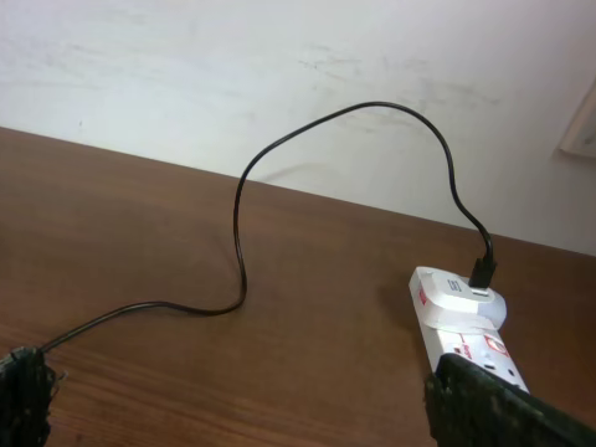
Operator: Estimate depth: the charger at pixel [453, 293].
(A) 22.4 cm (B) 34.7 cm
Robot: (B) 34.7 cm
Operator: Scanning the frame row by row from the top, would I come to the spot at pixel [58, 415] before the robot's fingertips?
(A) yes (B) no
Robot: (B) no
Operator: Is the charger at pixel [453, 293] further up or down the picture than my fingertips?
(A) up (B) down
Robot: (A) up
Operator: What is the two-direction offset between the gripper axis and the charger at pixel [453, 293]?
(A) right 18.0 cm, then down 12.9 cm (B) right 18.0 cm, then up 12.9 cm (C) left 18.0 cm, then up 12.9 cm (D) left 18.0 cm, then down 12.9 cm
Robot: (A) right 18.0 cm, then down 12.9 cm
